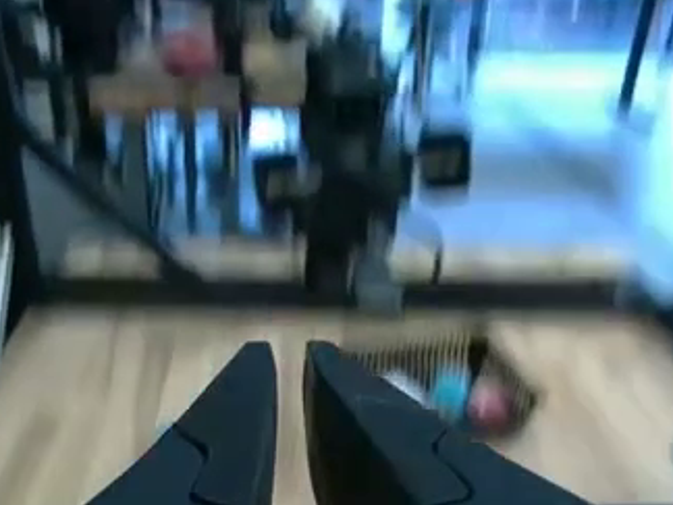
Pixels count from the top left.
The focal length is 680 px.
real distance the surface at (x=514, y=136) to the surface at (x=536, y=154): 30 cm
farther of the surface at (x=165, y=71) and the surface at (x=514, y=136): the surface at (x=514, y=136)
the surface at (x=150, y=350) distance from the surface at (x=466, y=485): 69 cm
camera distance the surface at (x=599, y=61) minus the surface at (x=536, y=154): 94 cm
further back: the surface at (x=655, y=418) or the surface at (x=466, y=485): the surface at (x=655, y=418)
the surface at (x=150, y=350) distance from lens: 71 cm
